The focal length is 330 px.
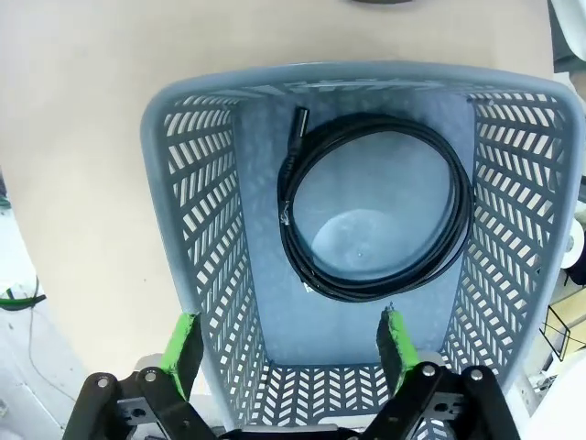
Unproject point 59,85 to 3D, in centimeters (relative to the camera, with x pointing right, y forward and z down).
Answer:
(-22.7, 24.3, -13.7)

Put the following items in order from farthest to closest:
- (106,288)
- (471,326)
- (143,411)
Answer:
(106,288) → (471,326) → (143,411)

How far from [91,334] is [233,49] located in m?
0.387

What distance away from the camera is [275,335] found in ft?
1.101

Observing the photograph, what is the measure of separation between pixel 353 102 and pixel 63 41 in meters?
0.278

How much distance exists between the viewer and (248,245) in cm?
29.3

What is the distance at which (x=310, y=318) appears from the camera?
1.058 feet

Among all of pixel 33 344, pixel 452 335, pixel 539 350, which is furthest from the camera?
pixel 33 344

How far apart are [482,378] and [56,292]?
45.2cm

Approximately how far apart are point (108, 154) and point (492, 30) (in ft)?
1.173

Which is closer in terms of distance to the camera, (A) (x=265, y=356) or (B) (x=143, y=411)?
(B) (x=143, y=411)

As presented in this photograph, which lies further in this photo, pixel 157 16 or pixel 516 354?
pixel 157 16

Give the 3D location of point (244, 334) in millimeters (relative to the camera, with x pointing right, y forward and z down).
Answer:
(-42, 273, 92)

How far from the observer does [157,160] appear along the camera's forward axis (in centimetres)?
14.1

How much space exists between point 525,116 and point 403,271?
0.174m

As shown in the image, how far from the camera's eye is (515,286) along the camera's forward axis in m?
0.193

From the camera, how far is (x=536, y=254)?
0.169 m

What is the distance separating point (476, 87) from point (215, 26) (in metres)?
0.195

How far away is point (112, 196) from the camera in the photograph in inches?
11.28

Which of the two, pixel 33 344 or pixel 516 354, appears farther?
pixel 33 344

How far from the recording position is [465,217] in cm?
25.9

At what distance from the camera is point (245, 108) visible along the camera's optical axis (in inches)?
9.62

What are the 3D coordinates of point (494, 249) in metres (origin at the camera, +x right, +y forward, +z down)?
(0.158, 0.225, 0.018)
